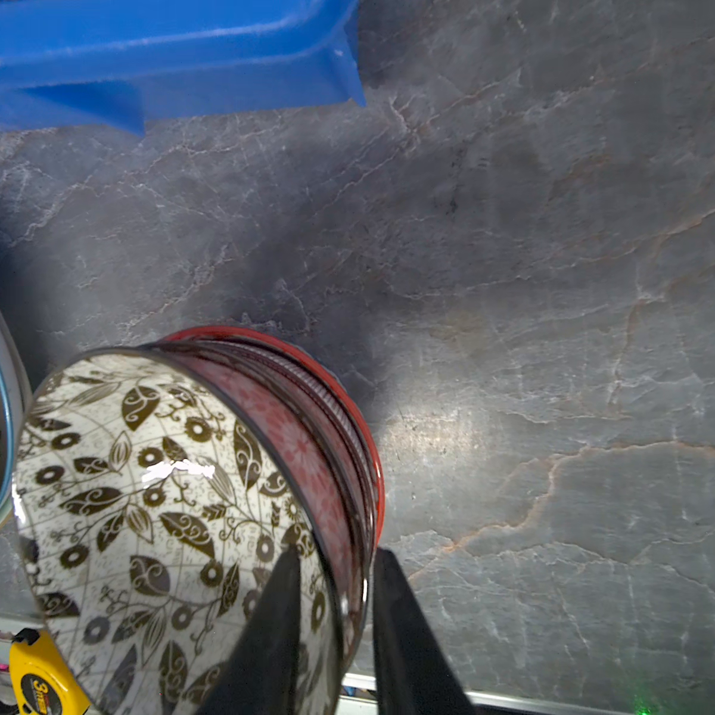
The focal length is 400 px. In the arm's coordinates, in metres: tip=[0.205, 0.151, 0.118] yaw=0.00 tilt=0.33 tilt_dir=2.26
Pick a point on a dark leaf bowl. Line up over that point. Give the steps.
Dark leaf bowl: pixel (154, 495)
Spot straight below the gripper: (330, 574)
Gap right in the image ≈ -0.078 m
Gap up in the image ≈ -0.016 m (measured parallel to the ground, though from here the point appears above the landing spot)
Image right, in the arm's axes = (cos(yaw), sin(yaw)) = (cos(0.00), sin(0.00)) = (1.000, 0.000)
Image up, in the arm's axes = (-sin(yaw), cos(yaw)) = (0.000, 1.000)
Move = gap right × image right + gap up × image up = -0.078 × (1.000, 0.000) + (-0.016) × (0.000, 1.000) = (-0.078, -0.016) m
Target = tip + move = (0.205, 0.151) + (-0.078, -0.016) = (0.127, 0.135) m
Distance to move = √((-0.078)² + (-0.016)²) = 0.080 m
Lined up before the move (within 0.02 m)? 0.080 ≥ 0.02, so no
